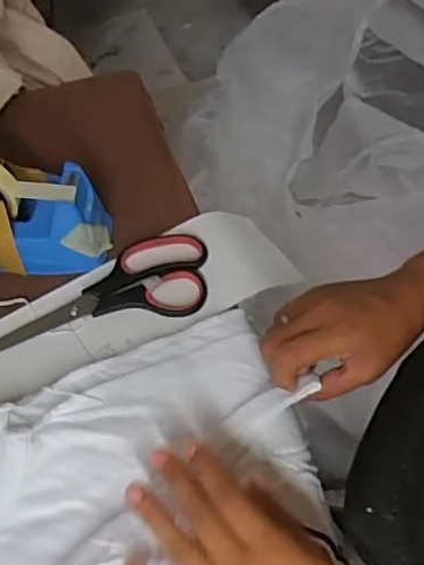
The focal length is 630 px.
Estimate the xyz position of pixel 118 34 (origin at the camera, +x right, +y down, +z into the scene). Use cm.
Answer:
(-24.6, -64.5, 172.0)

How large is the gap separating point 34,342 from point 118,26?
1.45 meters

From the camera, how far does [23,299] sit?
0.48m

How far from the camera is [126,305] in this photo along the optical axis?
1.552 ft

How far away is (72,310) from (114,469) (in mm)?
132

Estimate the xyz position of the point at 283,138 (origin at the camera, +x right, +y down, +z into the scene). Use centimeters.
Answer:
(8.1, -16.0, 73.6)

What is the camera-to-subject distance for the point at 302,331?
1.385 ft

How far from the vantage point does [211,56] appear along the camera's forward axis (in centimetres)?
170.2

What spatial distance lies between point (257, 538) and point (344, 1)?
1.791 ft

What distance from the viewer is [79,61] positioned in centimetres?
69.4

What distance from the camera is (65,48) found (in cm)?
69.0

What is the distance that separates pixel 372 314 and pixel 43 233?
23.6 centimetres

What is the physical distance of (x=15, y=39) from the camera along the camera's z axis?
651mm

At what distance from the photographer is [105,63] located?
164.5cm

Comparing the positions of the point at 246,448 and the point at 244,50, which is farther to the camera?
the point at 244,50

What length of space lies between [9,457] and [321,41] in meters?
0.52

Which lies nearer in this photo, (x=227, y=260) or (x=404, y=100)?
(x=227, y=260)

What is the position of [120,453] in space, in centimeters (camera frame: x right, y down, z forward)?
(-6.0, 11.2, 40.2)

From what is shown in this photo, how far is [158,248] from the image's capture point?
0.49 m

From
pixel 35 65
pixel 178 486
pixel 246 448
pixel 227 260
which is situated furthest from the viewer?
pixel 35 65

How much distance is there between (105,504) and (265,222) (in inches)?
14.03

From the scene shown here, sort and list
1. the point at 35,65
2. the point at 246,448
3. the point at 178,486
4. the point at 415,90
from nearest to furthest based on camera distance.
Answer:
the point at 178,486 → the point at 246,448 → the point at 35,65 → the point at 415,90

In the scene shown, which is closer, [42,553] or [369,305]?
[42,553]
